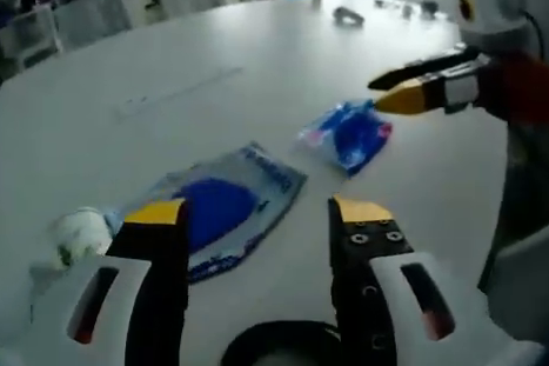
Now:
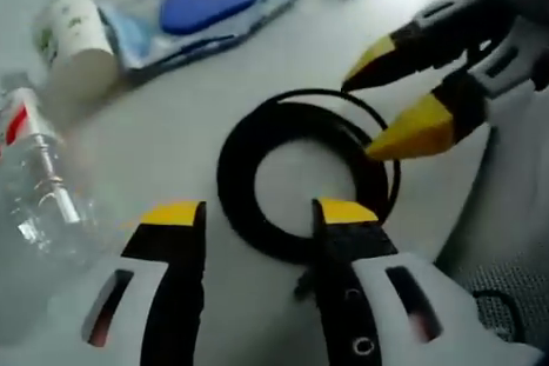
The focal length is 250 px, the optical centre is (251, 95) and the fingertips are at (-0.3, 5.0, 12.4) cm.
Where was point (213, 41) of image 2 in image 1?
[213, 265]
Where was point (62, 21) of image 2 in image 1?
[75, 245]
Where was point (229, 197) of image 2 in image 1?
out of view
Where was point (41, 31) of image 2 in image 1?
[58, 244]
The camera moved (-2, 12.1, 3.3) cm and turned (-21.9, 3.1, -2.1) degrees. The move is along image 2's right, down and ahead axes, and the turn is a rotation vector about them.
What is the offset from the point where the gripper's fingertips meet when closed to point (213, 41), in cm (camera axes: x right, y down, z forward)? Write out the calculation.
In image 1: (213, 265)
Lens distortion: too large to triangulate
Estimated depth: about 20.7 cm
Right of the camera = (x - centre x) * depth / focal length = (213 - 251) * 20.7 / 250 = -3.1 cm
Down from the camera = (y - centre y) * depth / focal length = (41 - 95) * 20.7 / 250 = -4.5 cm
Offset = (right, down, depth) - fingertips = (-3.1, -4.5, 20.7) - (-0.3, 5.0, 12.4) = (-2.8, -9.5, 8.3) cm
Between the fingers? no
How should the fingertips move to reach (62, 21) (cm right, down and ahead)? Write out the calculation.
In image 1: (75, 245)
Lens distortion: too large to triangulate
Estimated depth: about 14.7 cm
Right of the camera: about -14.7 cm
Down from the camera: about -5.8 cm
Offset = (right, down, depth) - fingertips = (-14.7, -5.8, 14.7) - (-0.3, 5.0, 12.4) = (-14.4, -10.8, 2.3) cm
Between the fingers? no
